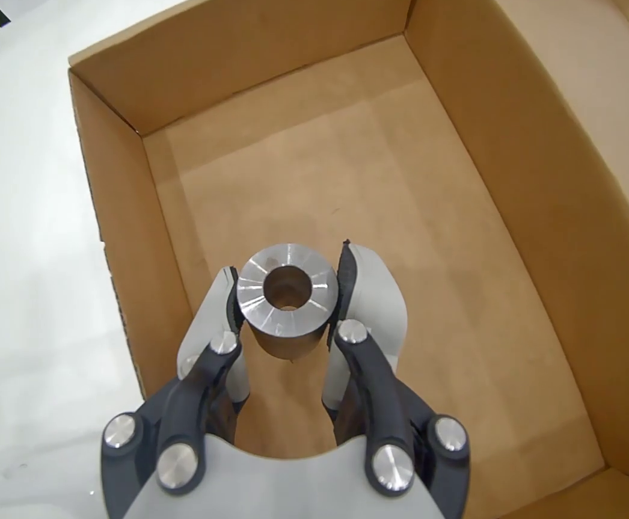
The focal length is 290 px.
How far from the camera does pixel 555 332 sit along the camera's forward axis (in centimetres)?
16.3

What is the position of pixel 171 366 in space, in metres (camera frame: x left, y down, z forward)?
(0.069, 0.051, 0.131)

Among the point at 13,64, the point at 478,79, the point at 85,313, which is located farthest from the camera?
the point at 13,64

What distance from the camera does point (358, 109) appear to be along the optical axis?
0.193 metres

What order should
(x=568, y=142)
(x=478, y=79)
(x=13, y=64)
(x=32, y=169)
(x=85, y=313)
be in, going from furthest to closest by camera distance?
(x=13, y=64) → (x=32, y=169) → (x=85, y=313) → (x=478, y=79) → (x=568, y=142)

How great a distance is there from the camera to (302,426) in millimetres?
161

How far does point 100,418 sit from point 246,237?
0.495 ft

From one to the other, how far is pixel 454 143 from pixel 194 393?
198 millimetres

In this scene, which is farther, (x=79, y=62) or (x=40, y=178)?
(x=40, y=178)

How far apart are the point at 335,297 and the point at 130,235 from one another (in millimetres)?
111

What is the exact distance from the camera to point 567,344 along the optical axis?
15.7 centimetres

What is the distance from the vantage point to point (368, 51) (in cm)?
19.9

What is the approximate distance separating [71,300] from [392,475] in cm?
22.6

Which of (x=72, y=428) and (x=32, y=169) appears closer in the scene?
(x=72, y=428)

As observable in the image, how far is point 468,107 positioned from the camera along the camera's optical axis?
0.559 feet

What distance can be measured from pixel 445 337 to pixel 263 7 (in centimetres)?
20.9

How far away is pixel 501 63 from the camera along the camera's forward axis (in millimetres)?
140

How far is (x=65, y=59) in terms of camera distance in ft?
0.722

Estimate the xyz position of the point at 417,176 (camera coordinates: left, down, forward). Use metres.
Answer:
(-0.064, -0.052, 0.183)

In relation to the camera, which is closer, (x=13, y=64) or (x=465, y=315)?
(x=465, y=315)

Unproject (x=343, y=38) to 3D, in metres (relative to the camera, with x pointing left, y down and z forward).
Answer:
(-0.018, -0.145, 0.187)

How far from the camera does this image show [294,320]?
10.2 cm

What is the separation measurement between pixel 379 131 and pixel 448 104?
0.046 metres
